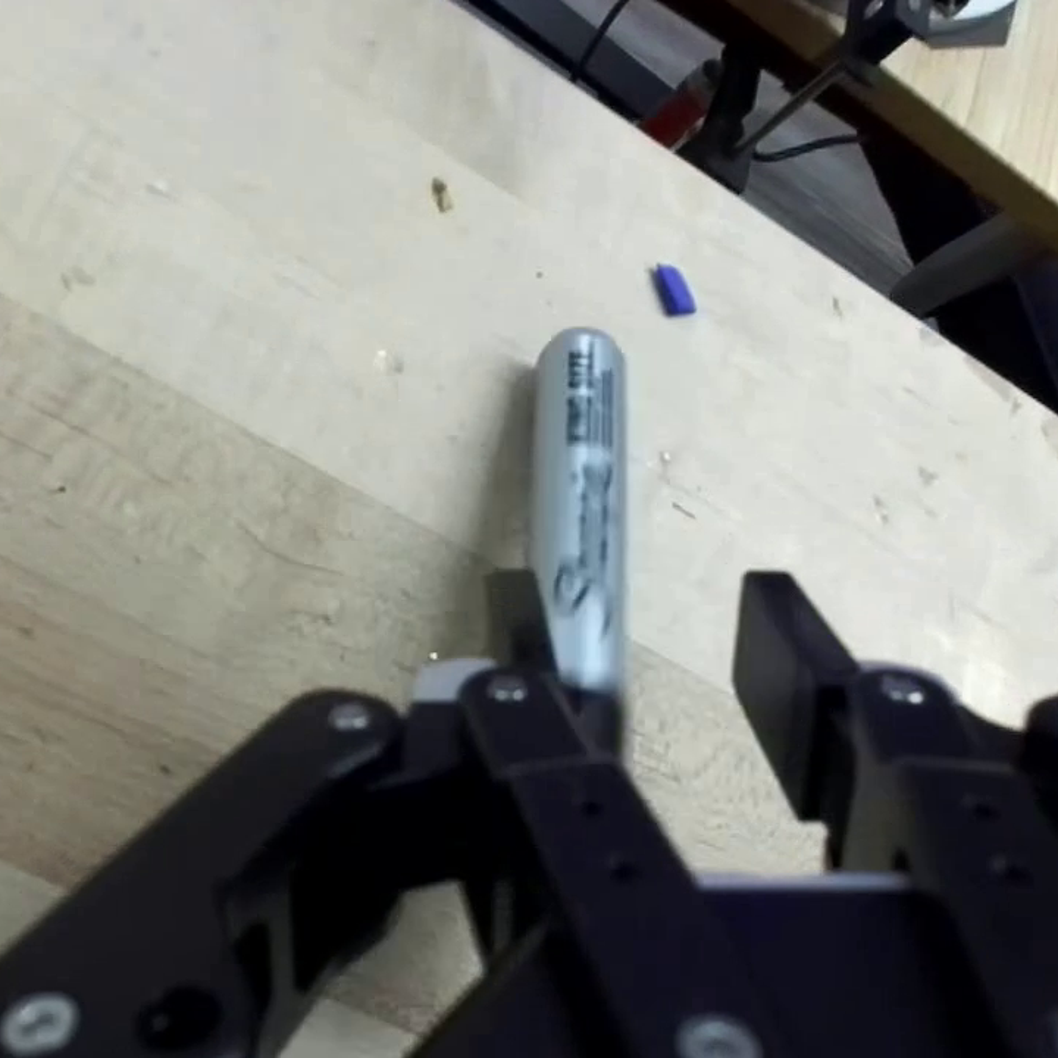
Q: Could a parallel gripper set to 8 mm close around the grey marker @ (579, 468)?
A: nope
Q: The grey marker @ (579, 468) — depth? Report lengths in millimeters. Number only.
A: 229
